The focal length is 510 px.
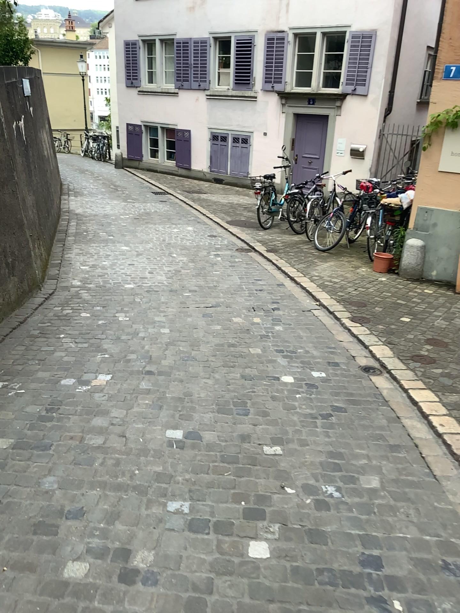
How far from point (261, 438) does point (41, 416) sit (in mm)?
1263

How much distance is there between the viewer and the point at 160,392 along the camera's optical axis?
331 cm

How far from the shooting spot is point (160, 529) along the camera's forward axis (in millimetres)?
2105

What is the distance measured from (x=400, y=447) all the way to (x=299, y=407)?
664 mm

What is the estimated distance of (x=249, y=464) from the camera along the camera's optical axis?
262cm

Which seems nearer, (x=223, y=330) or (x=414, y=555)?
(x=414, y=555)

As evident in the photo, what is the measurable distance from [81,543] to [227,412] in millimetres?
1307

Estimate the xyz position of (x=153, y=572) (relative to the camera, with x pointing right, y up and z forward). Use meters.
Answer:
(-0.28, -1.00, 1.88)

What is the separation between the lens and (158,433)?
283 centimetres

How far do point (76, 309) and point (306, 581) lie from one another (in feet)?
11.3

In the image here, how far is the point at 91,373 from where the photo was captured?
351 centimetres

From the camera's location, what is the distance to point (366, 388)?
3625mm

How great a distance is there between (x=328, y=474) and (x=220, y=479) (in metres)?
0.56

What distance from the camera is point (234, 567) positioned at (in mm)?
1941

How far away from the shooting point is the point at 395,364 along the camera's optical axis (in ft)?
13.2

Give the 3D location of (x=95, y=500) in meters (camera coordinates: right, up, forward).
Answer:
(-0.59, -0.88, 2.24)

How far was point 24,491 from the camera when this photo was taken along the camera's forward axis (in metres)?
2.27

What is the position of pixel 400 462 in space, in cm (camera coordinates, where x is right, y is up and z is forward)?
(92, -88, 275)

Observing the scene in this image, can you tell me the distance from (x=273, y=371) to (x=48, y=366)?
1.62 metres
